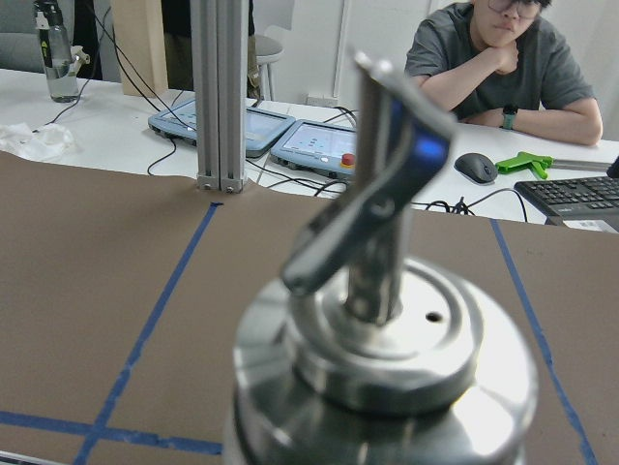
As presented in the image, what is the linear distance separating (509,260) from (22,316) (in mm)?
558

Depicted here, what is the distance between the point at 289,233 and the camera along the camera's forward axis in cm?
58.4

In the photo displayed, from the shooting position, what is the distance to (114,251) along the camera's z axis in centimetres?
52.5

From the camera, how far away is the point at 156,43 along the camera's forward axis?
1.200 meters

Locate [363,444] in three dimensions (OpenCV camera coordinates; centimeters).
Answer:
(1.6, 6.7, 14.0)

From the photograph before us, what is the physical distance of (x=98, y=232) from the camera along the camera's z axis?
0.554 metres

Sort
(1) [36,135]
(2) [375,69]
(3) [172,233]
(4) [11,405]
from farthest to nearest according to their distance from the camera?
(1) [36,135]
(3) [172,233]
(4) [11,405]
(2) [375,69]

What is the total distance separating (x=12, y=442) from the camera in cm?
33.3

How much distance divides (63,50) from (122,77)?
0.160 metres

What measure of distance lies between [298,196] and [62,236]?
0.312m

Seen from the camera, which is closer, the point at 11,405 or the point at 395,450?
the point at 395,450

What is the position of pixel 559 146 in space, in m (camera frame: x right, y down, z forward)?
(0.660, -0.223, 1.184)

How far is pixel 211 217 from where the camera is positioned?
599 mm

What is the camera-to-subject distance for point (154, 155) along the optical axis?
961mm

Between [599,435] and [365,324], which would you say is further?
[599,435]

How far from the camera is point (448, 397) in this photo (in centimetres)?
14.5

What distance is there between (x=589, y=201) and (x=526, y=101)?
465 millimetres

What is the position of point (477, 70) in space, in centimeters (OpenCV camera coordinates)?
(43.5, -42.0, 116.7)

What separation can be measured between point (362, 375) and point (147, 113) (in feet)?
3.775

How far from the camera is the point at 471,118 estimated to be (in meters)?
1.306

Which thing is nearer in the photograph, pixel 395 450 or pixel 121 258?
pixel 395 450

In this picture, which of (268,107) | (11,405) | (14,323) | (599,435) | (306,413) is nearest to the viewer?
(306,413)

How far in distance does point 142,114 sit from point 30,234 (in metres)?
0.681
